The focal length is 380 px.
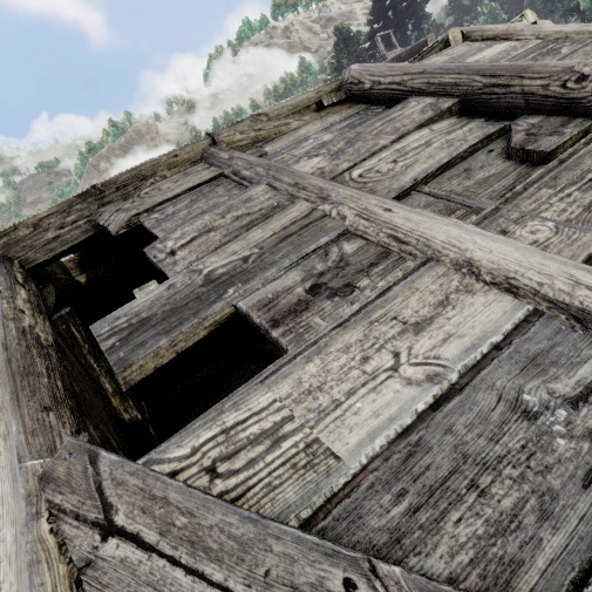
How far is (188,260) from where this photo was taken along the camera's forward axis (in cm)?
273

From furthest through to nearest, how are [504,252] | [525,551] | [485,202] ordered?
1. [485,202]
2. [504,252]
3. [525,551]

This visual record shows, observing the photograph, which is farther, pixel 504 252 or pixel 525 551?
pixel 504 252

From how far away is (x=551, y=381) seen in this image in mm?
1488

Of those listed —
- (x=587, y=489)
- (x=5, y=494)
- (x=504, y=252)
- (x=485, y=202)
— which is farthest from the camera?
(x=485, y=202)

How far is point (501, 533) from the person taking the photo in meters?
1.15

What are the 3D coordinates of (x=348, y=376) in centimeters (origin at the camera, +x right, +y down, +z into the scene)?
(23, 36, 169)

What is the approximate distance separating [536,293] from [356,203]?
50.0 inches

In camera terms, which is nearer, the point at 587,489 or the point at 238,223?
the point at 587,489

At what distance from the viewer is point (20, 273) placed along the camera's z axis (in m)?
3.27

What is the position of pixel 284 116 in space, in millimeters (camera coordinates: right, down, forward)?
(-150, -2151, 4538)

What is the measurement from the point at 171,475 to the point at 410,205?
83.4 inches

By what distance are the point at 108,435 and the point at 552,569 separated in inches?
113

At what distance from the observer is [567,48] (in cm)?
456

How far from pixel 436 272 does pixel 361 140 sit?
6.43ft

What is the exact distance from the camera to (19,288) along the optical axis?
2990 mm

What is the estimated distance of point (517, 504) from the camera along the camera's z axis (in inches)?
47.2

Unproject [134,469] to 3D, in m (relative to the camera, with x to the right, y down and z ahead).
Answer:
(-0.61, 0.65, 1.37)

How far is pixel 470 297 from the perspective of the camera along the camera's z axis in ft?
6.23

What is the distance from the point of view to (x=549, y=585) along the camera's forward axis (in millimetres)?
1039

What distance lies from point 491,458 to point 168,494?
44.6 inches

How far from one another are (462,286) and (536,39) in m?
5.13
